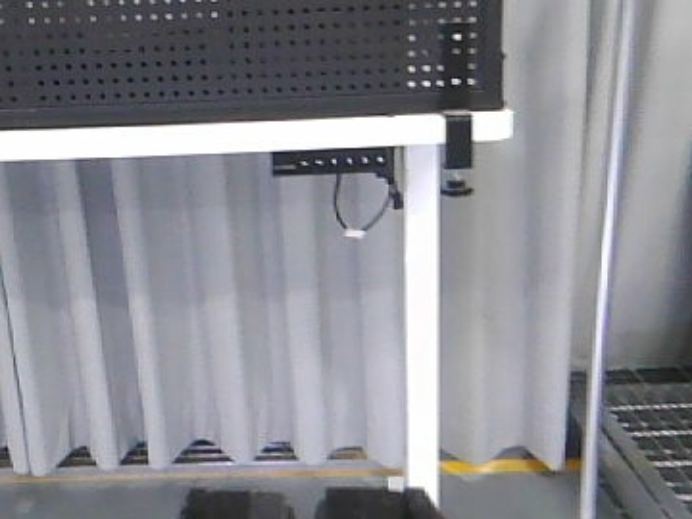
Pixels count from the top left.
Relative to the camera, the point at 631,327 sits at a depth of seven feet.
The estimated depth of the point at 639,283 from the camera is seven feet.
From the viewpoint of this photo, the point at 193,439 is seven feet away.
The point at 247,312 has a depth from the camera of six feet.
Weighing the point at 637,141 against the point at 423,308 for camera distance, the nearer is the point at 423,308.
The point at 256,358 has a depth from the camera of six feet.
